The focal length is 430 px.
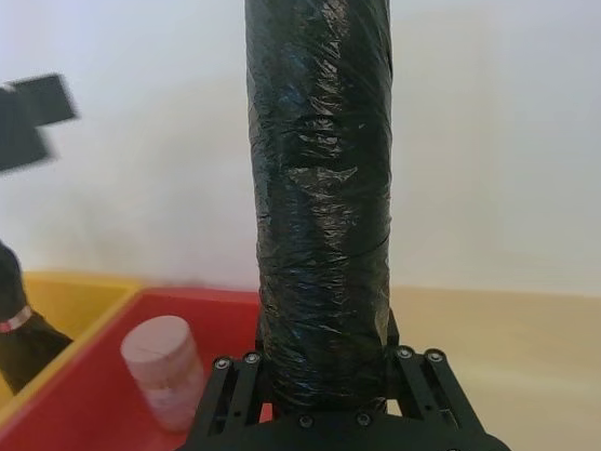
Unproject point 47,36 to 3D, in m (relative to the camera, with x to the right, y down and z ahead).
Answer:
(-0.199, -0.148, 0.336)

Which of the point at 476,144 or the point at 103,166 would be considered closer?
the point at 476,144

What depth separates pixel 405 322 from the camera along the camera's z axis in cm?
34.8

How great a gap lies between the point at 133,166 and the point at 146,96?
66mm

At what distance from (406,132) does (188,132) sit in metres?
0.170

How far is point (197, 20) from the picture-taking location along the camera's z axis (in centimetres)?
29.4

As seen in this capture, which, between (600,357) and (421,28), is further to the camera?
(600,357)

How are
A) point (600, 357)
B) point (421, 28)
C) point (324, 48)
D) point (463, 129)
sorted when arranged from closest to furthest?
point (324, 48) → point (421, 28) → point (463, 129) → point (600, 357)

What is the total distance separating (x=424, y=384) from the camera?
136mm

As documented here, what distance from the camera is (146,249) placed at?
0.416 meters

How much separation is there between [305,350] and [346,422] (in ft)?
0.086

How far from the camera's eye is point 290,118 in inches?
4.55

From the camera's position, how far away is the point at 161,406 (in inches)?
12.45

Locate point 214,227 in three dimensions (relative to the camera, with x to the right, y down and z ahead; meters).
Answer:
(-0.076, 0.002, 0.379)

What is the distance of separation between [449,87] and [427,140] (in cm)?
3.7

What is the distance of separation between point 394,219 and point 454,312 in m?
0.089

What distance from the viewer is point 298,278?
127 mm

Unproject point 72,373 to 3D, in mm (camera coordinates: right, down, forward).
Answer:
(-172, 112, 319)

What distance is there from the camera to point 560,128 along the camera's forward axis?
0.260 m

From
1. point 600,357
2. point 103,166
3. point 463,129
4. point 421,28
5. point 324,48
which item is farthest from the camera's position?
point 103,166

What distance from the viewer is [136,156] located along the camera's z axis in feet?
1.202

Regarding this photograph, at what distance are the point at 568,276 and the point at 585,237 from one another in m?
0.033

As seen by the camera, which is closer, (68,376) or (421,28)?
(421,28)
